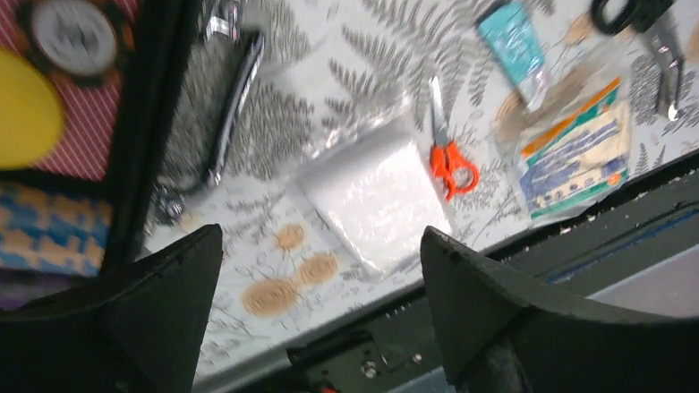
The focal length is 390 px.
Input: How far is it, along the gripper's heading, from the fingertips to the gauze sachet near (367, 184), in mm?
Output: The forward offset of the gauze sachet near (367, 184) from the gripper's fingertips along the gripper's pointing direction is 59 millimetres.
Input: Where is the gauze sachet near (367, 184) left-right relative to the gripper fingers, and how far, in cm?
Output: For the fingers to line up with the gauze sachet near (367, 184), the hand should shift 2.7 centimetres right.
